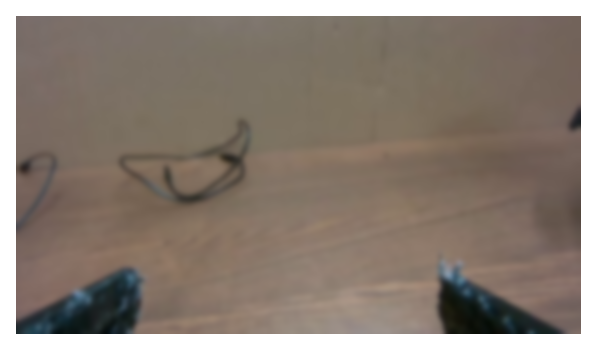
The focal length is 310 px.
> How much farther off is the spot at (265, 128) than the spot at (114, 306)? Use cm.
Something like 53.7 cm.
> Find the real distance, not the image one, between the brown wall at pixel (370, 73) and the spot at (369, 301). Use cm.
Somewhere around 44.9 cm.
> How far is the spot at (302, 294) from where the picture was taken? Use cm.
It's about 31.9 cm away.
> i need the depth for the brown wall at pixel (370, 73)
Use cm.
Approximately 61.0 cm.
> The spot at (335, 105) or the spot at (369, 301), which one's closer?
The spot at (369, 301) is nearer the lens.
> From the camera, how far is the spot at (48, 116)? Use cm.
Around 52.9 cm.
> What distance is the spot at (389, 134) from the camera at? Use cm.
68.1 cm, roughly.
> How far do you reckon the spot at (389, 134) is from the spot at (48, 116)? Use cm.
The distance is about 65.4 cm.
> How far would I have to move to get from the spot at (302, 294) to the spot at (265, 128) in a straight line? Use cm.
Roughly 37.6 cm.
